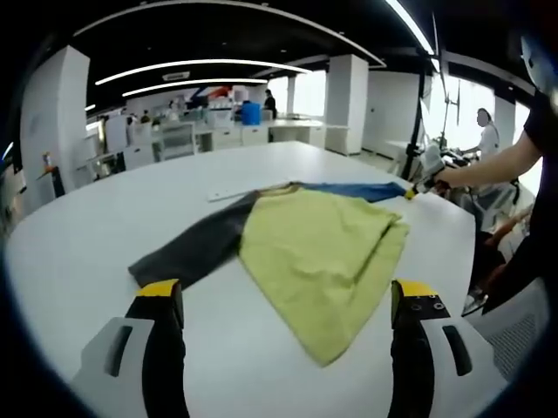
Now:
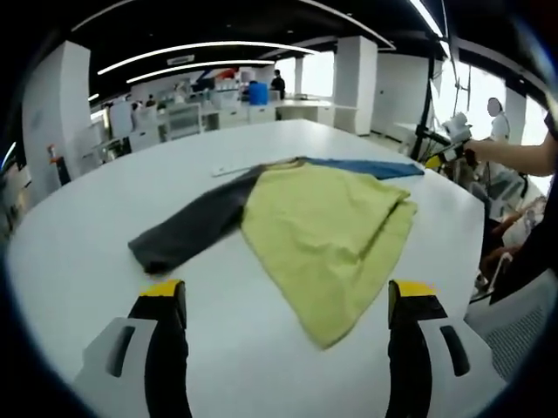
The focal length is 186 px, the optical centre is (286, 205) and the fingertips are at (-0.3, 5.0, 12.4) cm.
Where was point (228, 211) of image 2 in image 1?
[226, 239]
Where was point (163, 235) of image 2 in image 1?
[163, 261]
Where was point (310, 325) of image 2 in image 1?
[309, 345]
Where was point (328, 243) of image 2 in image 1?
[323, 269]
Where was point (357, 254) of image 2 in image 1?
[351, 279]
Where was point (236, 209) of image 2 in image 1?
[234, 237]
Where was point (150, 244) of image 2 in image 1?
[150, 269]
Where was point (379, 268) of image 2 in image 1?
[372, 291]
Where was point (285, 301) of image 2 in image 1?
[284, 324]
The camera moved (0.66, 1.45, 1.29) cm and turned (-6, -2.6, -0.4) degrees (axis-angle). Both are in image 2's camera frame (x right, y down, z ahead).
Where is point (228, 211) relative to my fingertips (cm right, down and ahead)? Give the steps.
Match in image 1: (226, 239)
Lens distortion: small
With the camera's turn undone = (226, 239) rotated by (6, 2.6, 0.4) degrees = (236, 218)
Disparity in x = 236 - 228 = 8 px, too small to triangulate
Depth by eye ≈ 30.9 cm
Right of the camera ≈ -10.0 cm
Down from the camera ≈ 1.1 cm
From the fingertips = (right, down, depth) - fingertips = (-10.0, 1.1, 30.9) - (-0.3, 5.0, 12.4) = (-9.7, -3.9, 18.5) cm
Would closing now pinch that exact spot? no
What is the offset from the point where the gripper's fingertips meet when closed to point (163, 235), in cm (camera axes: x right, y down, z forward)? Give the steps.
Match in image 1: (163, 261)
Lens distortion: too large to triangulate
Depth by eye ≈ 25.9 cm
Right of the camera ≈ -20.7 cm
Down from the camera ≈ 5.1 cm
From the fingertips = (right, down, depth) - fingertips = (-20.7, 5.1, 25.9) - (-0.3, 5.0, 12.4) = (-20.4, 0.1, 13.5) cm
Would closing now pinch that exact spot? no
